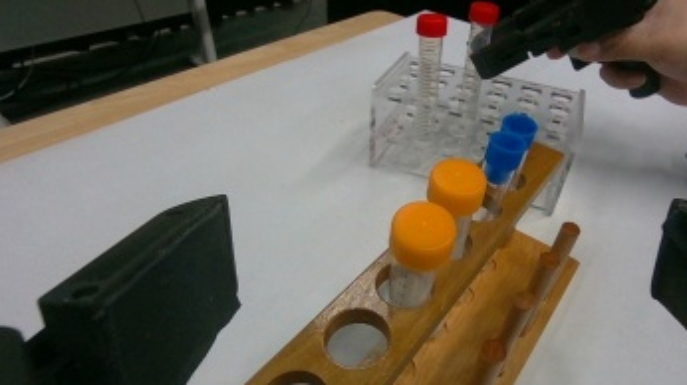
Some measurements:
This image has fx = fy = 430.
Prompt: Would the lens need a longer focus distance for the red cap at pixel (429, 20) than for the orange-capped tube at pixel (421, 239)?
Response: yes

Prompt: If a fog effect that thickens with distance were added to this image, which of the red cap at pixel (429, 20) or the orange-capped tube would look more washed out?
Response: the red cap

